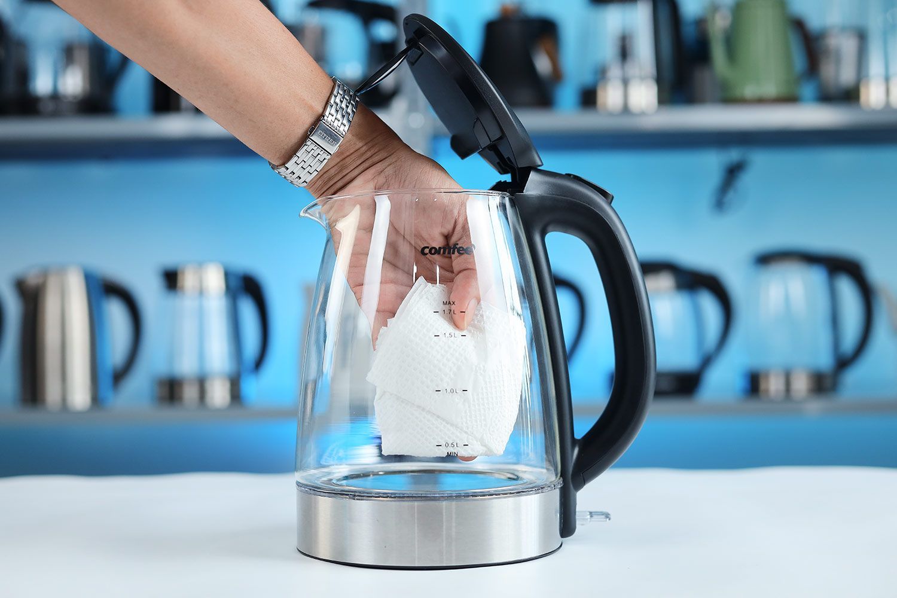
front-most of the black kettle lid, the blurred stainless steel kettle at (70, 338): the black kettle lid
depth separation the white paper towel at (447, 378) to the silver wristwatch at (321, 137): 12 cm
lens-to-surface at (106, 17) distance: 77 cm
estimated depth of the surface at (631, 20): 181 cm
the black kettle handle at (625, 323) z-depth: 80 cm
